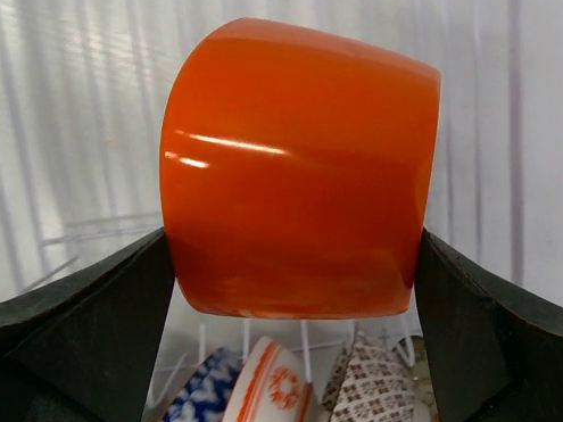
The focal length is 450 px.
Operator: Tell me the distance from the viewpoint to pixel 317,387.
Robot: 14.6 in.
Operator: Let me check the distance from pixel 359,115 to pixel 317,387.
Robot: 11.8 in.
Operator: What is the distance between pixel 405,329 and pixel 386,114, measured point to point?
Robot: 11.1 in.
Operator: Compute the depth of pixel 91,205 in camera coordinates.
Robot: 12.9 in.
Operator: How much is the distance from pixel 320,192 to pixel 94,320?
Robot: 2.5 in.
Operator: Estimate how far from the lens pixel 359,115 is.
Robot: 4.9 in.
